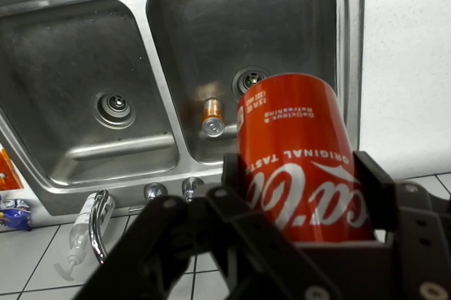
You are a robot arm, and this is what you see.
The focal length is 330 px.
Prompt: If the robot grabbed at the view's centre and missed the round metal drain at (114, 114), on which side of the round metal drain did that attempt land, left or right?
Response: Right.

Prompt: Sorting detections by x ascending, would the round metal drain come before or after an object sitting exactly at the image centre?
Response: Before.

